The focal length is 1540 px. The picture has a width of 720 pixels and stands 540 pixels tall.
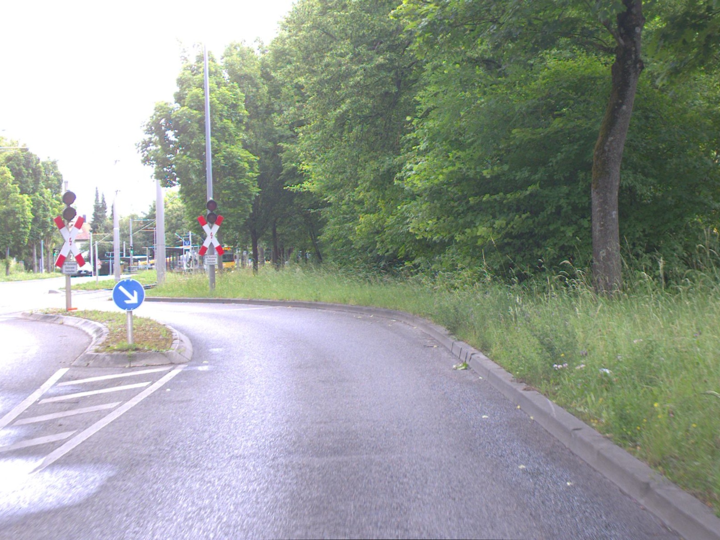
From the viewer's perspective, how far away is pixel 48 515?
8527mm

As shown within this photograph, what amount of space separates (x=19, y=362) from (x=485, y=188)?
8.84m

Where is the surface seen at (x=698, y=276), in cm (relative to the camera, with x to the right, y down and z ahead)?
(534, 10, 2425)

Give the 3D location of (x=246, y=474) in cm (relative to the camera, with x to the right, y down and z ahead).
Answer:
(-73, 132, 998)

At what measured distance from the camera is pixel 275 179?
6337cm

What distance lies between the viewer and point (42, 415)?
13592 millimetres

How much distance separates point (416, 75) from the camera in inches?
1533

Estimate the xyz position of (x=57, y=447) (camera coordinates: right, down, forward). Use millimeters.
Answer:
(-2230, 1301, 11412)

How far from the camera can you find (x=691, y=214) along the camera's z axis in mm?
24369

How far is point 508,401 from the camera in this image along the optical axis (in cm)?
1404

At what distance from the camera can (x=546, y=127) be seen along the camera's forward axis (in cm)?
2456

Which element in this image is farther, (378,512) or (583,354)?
(583,354)

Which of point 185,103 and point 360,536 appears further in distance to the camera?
point 185,103

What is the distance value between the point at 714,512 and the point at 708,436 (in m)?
1.89

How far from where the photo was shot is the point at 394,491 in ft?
30.3

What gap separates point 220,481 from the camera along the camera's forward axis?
972 cm

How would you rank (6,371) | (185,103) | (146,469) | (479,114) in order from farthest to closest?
1. (185,103)
2. (479,114)
3. (6,371)
4. (146,469)

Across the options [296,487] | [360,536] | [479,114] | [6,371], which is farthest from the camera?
[479,114]

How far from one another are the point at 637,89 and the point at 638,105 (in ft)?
0.74

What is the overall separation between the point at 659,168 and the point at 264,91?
1593 inches

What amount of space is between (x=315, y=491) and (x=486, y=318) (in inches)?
367

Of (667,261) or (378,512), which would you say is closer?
(378,512)

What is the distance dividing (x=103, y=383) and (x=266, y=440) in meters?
5.57
